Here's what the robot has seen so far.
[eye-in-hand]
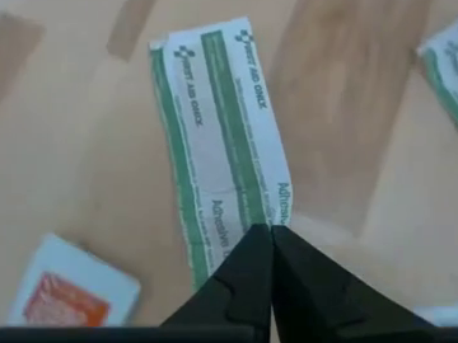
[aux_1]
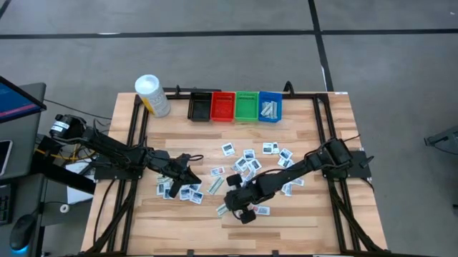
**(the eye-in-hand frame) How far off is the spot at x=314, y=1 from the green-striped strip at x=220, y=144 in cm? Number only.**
6.1

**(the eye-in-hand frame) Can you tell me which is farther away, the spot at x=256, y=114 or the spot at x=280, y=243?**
spot at x=256, y=114

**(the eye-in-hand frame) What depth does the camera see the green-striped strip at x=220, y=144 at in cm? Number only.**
13.4

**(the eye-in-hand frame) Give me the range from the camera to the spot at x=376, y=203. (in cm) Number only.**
13.6

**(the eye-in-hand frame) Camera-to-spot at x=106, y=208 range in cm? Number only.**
12.9

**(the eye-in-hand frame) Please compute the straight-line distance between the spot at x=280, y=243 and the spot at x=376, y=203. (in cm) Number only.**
5.7

